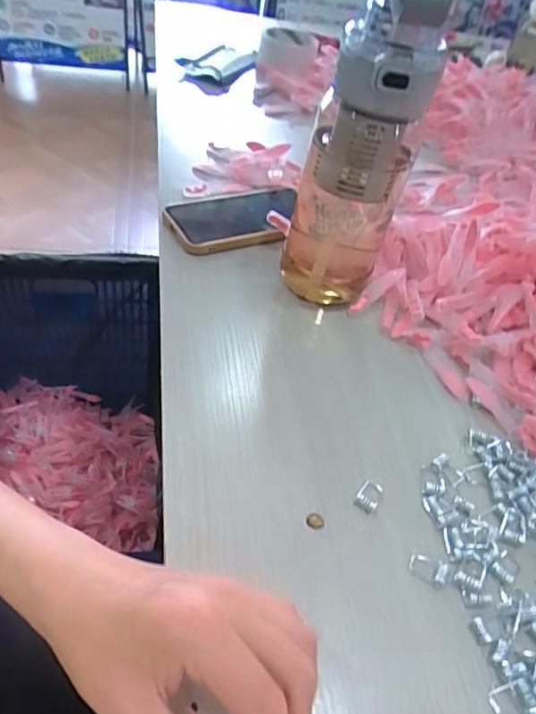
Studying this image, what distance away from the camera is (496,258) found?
0.498m

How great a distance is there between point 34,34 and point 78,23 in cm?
20.0

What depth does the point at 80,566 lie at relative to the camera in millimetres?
225

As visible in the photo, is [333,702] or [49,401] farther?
[49,401]

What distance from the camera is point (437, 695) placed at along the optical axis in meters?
0.258

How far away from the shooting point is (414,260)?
52.4 cm

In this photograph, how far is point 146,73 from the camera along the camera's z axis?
2.481 meters

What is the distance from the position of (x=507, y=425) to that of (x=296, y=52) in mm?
656

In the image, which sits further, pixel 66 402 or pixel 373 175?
pixel 66 402

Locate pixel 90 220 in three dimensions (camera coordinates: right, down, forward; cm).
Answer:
(-58.4, -43.5, 172.3)

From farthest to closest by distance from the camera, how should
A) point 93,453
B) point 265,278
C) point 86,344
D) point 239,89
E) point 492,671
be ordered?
1. point 239,89
2. point 86,344
3. point 93,453
4. point 265,278
5. point 492,671

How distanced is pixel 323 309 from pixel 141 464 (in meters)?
0.697

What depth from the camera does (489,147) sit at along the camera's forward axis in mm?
723

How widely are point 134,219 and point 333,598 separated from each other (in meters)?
1.641

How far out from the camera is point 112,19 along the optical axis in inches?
95.35

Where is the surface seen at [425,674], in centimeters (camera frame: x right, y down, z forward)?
(8.5, 17.2, 26.4)

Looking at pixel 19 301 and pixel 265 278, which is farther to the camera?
pixel 19 301

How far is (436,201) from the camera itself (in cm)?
63.1

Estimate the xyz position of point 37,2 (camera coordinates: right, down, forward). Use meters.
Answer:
(-0.957, -1.436, 2.269)

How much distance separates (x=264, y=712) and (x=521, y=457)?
0.274m

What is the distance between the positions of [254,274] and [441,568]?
1.010ft

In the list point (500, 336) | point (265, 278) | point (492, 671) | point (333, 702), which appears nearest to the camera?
point (333, 702)

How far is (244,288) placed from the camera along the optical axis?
19.14 inches
